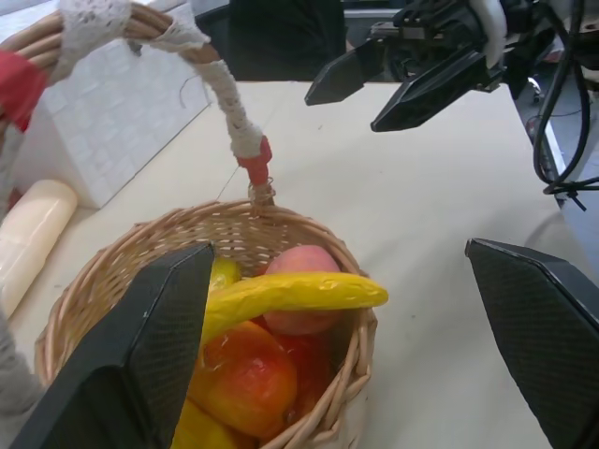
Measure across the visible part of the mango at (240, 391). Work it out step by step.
True size ≈ 5.2 cm
Edge pixels: (224, 422), (271, 336)
Apparent size = √((271 - 224)² + (422 - 336)²) = 98 px
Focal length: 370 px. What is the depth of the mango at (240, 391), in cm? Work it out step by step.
Depth = focal length · true size / apparent size = 370 · 5.2 / 98 = 19.6 cm
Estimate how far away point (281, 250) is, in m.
0.291
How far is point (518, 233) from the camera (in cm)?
37.7
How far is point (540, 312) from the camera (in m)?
0.071
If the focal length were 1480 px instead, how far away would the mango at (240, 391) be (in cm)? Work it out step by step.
Depth = focal length · true size / apparent size = 1480 · 5.2 / 98 = 78.5 cm
